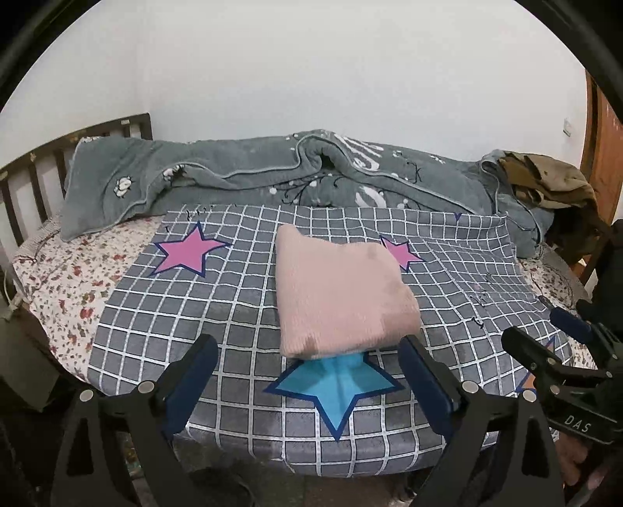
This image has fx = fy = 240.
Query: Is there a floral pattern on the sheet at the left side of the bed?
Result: Yes, the sheet at the left side has a floral pattern.
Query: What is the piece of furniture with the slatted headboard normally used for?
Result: Sleeping
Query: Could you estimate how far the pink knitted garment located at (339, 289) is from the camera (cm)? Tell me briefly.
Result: Looks like 32.9 cm.
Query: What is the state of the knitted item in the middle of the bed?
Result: Neatly folded
